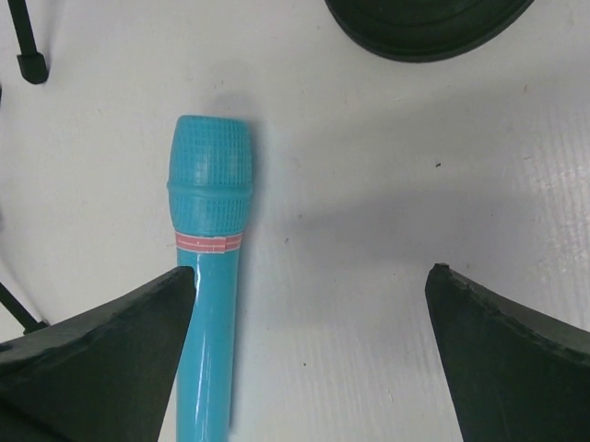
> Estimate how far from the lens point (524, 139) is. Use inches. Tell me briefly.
The distance between the lens and point (524, 139) is 6.8 in.
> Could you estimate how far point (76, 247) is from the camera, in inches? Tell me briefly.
The estimated depth of point (76, 247) from the camera is 12.3 in.
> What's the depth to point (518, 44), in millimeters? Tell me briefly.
Point (518, 44) lies at roughly 170 mm from the camera.
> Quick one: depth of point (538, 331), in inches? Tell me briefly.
Seen from the camera, point (538, 331) lies at a depth of 3.2 in.
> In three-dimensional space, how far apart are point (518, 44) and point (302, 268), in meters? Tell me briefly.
Point (302, 268) lies at a distance from point (518, 44) of about 0.152 m.
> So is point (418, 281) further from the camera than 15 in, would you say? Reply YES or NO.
NO
